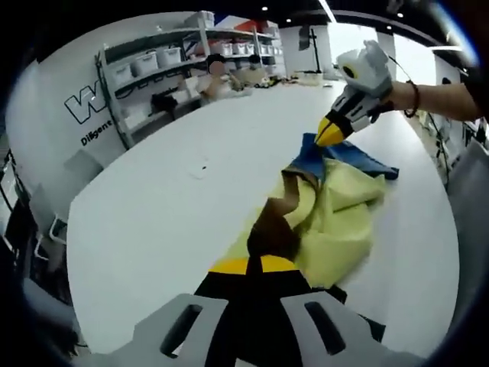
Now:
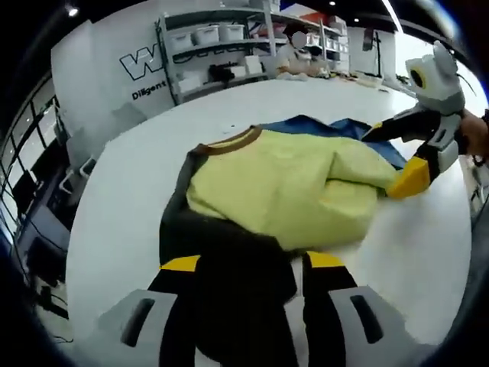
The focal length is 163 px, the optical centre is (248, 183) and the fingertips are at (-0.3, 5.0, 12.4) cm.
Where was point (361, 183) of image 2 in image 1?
[356, 205]
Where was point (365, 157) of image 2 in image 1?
[351, 178]
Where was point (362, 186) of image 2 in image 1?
[358, 206]
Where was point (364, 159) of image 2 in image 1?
[352, 180]
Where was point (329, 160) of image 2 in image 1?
[327, 197]
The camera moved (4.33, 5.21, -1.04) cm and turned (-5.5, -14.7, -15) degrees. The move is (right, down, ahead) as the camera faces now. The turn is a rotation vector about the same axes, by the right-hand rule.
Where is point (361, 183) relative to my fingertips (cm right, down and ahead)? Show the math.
Same point in image 1: (356, 205)
Lens distortion: noticeable, but triangulation still works here
Without the rotation = (356, 205) rotated by (5.5, 14.7, 15) degrees = (416, 232)
Parallax in x = 416 - 361 = 55 px
Pixels from centre = 416 - 248 = 168 px
Depth = (focal length * move right - pixels from centre * move ahead) / parallax = (163 * 4.33 - 168 * (-1.04)) / 55 = (705.79 - (-174.72)) / 55 = 880.51 / 55 = 16.0 cm
Right of the camera ≈ 13.5 cm
Down from the camera ≈ 0.1 cm
Offset = (right, down, depth) - fingertips = (13.5, 0.1, 16.0) - (-0.3, 5.0, 12.4) = (13.8, -4.9, 3.6) cm
Between the fingers? no
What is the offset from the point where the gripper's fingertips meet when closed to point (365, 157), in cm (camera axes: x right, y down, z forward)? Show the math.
Same point in image 1: (351, 178)
Lens distortion: noticeable, but triangulation still works here
Without the rotation = (351, 178) rotated by (5.5, 14.7, 15) degrees = (421, 199)
Parallax in x = 421 - 365 = 56 px
Pixels from centre = 421 - 248 = 173 px
Depth = (focal length * move right - pixels from centre * move ahead) / parallax = (163 * 4.33 - 173 * (-1.04)) / 56 = (705.79 - (-179.92)) / 56 = 885.71 / 56 = 15.8 cm
Right of the camera ≈ 14.3 cm
Down from the camera ≈ -3.2 cm
Offset = (right, down, depth) - fingertips = (14.3, -3.2, 15.8) - (-0.3, 5.0, 12.4) = (14.6, -8.2, 3.4) cm
Between the fingers? no
